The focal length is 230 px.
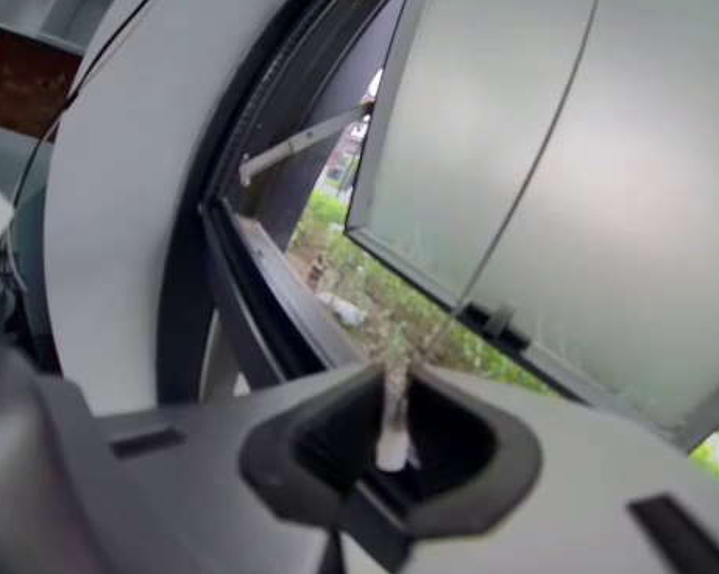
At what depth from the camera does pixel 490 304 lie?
0.358 m

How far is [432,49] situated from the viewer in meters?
0.300

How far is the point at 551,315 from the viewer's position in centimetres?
28.5

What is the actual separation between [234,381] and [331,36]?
969 mm

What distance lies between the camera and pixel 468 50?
0.255 metres

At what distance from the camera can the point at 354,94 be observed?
40.7 centimetres

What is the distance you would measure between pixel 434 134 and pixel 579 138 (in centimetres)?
24.9

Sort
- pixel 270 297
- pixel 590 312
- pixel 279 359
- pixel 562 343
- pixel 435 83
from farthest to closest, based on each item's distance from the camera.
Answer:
pixel 435 83
pixel 562 343
pixel 590 312
pixel 270 297
pixel 279 359

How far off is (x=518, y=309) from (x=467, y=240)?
0.471ft

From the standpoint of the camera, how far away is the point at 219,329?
1.800 feet

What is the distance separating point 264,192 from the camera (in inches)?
16.84

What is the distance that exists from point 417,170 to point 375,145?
12.1 cm

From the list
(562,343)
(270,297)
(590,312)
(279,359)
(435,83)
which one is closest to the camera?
(279,359)

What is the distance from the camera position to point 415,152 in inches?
15.88

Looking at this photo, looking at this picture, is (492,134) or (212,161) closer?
(492,134)

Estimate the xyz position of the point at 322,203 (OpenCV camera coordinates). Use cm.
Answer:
(-37.5, -79.5, 216.9)

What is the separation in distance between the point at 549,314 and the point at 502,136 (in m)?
0.287

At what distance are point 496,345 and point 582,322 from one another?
13.5 centimetres

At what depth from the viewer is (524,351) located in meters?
0.303

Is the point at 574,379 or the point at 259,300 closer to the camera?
the point at 259,300

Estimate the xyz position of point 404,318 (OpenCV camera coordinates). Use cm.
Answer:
(36.6, 26.8, 190.7)

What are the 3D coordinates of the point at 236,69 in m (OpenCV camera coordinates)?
(-0.229, -0.358, 0.282)
